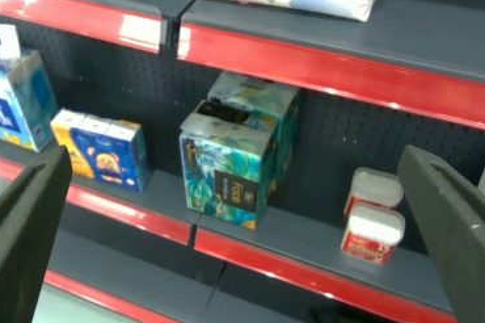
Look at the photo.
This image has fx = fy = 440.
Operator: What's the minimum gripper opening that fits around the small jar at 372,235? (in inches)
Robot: About 3.1 in.
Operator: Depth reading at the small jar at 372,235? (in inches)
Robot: Maybe 25.9 in.
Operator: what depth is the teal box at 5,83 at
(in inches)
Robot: I'd say 28.8 in.
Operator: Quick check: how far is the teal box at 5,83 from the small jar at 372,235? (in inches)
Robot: Close to 25.4 in.
